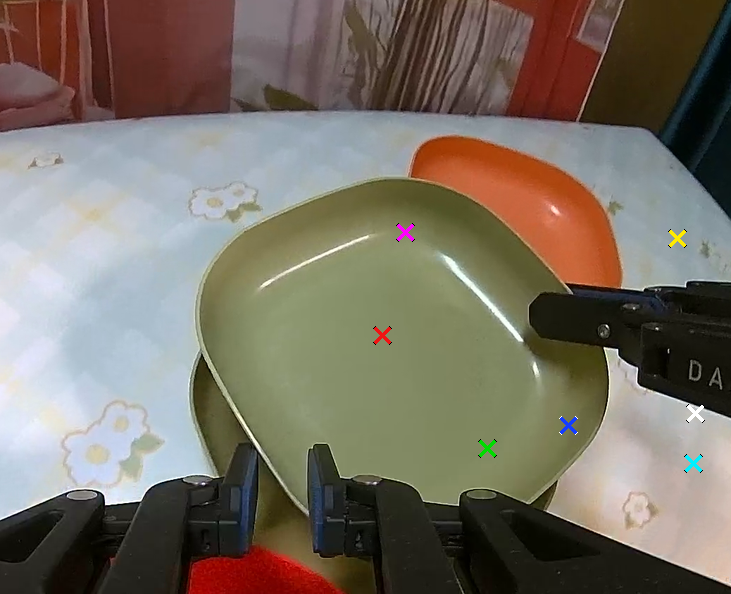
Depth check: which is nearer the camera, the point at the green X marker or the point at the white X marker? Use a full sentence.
Of the point at the green X marker and the point at the white X marker, the shallower in depth is the point at the green X marker.
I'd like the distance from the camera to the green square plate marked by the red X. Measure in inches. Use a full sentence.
The depth of the green square plate marked by the red X is 8.2 inches.
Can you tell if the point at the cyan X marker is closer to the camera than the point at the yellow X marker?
yes
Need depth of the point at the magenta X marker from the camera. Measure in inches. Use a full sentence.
The point at the magenta X marker lies at roughly 8.8 inches from the camera.
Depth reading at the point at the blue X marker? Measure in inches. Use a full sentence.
The estimated depth of the point at the blue X marker from the camera is 8.1 inches.
